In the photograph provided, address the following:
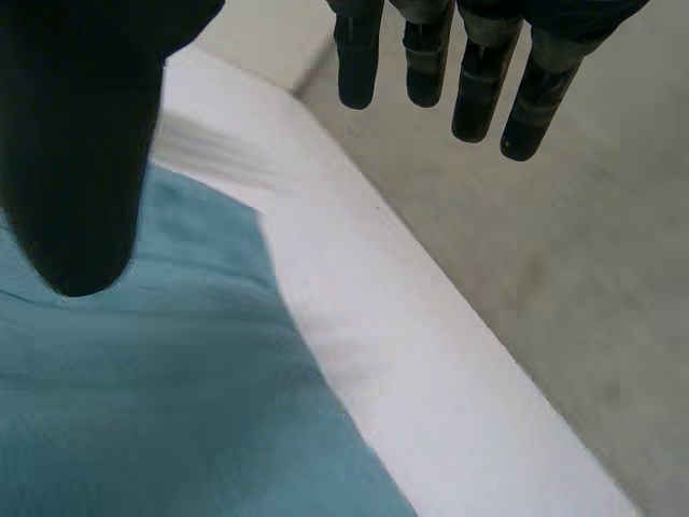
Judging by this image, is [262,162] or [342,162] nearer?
[262,162]

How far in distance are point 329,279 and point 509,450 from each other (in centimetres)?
25.6

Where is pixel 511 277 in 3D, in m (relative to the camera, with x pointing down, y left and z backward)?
(0.034, -0.258, -0.639)

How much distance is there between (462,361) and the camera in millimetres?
512

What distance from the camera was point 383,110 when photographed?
0.79 m

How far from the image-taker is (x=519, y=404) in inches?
20.73

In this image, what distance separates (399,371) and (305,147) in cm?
42.2

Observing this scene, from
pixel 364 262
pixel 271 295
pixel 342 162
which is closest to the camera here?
pixel 271 295

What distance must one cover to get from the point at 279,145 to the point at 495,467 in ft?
1.61

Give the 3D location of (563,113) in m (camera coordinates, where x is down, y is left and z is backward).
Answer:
(-0.203, -0.320, -0.604)

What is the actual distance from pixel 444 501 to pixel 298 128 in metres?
0.61

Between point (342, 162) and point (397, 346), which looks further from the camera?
point (342, 162)

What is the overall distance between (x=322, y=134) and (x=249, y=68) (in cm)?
18.1

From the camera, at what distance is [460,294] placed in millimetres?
676

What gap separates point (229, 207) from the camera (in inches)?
16.18

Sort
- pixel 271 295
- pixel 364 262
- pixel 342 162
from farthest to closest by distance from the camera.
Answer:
pixel 342 162
pixel 364 262
pixel 271 295

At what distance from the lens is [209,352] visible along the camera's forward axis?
27.8cm

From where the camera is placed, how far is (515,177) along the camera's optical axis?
64.2 cm

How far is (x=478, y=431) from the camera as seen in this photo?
1.392 ft

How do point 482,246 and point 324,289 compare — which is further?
point 482,246

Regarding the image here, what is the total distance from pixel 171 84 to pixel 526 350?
2.005ft

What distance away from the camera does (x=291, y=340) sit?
1.115ft

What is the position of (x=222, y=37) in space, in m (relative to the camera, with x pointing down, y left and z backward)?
(-0.374, 0.203, -0.724)
